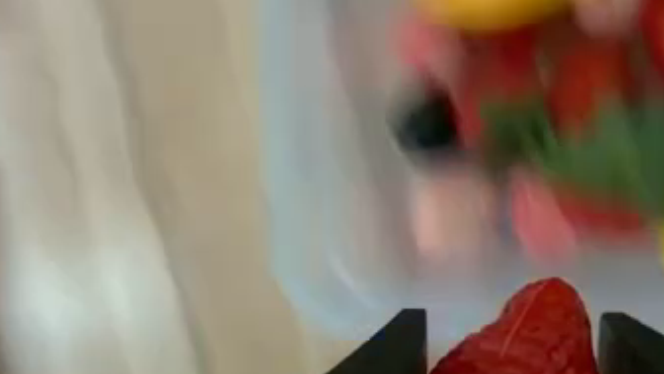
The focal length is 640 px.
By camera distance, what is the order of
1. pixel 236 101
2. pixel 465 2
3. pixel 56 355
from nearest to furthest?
pixel 465 2
pixel 236 101
pixel 56 355

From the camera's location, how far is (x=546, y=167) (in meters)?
0.180

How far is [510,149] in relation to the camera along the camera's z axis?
0.190 m

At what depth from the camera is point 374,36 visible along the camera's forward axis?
0.246 meters

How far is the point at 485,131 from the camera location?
194mm

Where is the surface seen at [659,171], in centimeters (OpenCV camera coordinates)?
(8.7, -0.5, 16.0)

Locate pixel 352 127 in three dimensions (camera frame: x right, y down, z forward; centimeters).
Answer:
(0.9, -2.3, 25.0)

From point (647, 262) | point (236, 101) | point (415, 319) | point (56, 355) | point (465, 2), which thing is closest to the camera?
point (415, 319)

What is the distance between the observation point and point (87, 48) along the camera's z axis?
1.029 feet

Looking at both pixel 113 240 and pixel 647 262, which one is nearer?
pixel 647 262

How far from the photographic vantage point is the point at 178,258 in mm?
291

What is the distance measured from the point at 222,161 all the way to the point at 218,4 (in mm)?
64

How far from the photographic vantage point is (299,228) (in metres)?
0.262

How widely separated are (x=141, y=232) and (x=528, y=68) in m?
0.191

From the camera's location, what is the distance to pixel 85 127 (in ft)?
1.033

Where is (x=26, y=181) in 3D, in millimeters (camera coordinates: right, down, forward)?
(-141, -2, 333)

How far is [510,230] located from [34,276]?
236mm

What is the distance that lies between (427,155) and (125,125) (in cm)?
15.1

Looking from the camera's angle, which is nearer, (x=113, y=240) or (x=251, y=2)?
(x=251, y=2)

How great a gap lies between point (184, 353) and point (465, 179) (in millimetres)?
154

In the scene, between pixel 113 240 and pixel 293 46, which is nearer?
pixel 293 46

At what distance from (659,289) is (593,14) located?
9.3 centimetres

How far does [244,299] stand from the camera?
275 millimetres
